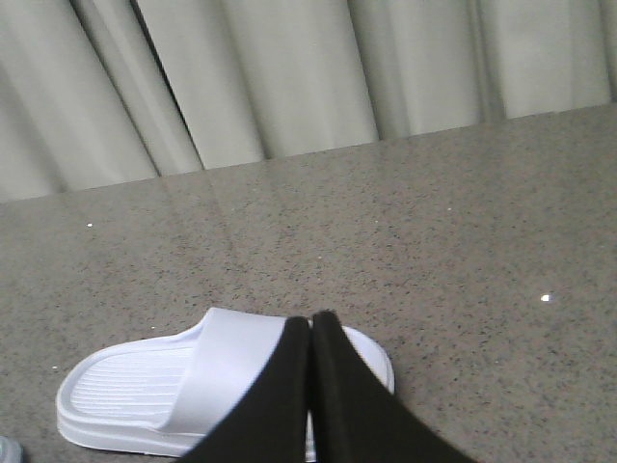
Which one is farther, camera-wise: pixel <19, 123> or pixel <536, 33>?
Pixel <19, 123>.
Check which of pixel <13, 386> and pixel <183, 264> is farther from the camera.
Pixel <183, 264>.
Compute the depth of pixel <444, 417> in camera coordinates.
Roughly 287 mm.
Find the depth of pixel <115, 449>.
Roughly 313 mm.
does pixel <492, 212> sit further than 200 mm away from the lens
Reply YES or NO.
YES.
